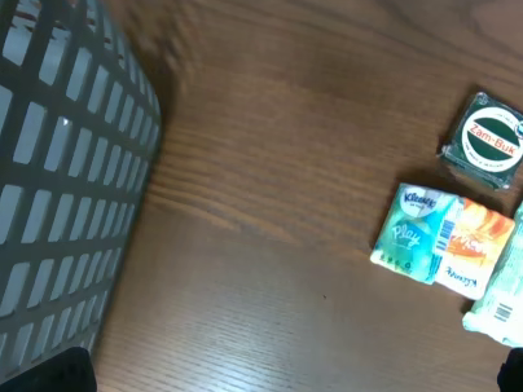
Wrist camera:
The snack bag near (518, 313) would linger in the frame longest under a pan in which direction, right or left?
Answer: right
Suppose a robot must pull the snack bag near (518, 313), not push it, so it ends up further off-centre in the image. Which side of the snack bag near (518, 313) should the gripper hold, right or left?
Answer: right
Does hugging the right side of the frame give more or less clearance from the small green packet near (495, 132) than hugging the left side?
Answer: less
